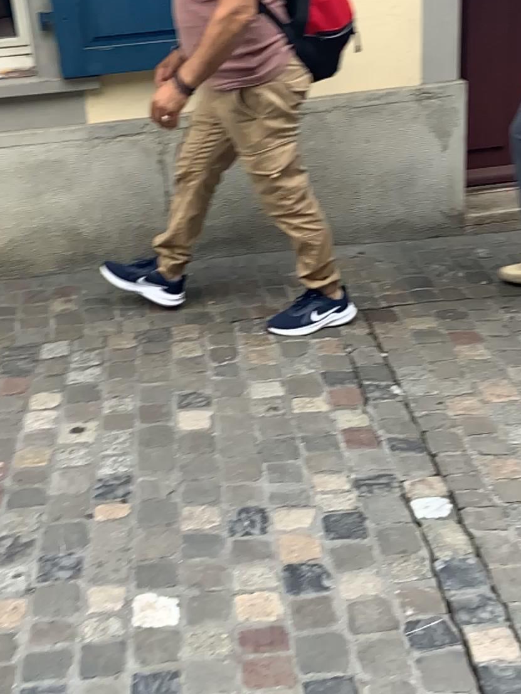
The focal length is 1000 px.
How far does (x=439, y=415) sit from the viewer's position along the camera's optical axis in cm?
266

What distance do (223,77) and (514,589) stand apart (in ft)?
4.96

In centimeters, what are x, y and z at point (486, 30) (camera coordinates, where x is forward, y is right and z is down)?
(374, 86, -120)

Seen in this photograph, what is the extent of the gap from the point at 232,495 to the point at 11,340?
3.56 feet

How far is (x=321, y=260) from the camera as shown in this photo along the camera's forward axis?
119 inches

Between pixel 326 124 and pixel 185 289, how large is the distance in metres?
0.78

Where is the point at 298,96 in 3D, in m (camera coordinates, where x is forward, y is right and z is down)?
(2.88, 0.11, -0.73)

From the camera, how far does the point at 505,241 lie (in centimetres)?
369

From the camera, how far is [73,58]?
3160 mm

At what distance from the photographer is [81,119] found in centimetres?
326

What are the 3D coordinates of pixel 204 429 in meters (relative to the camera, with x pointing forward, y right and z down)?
(2.62, -0.15, 0.21)

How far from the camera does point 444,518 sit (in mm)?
2265

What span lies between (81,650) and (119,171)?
1863 mm

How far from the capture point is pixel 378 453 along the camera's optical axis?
8.25 feet

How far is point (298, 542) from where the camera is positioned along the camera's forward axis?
2209 mm

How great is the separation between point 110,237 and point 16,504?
4.45 feet

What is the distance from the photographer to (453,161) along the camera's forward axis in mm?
3749
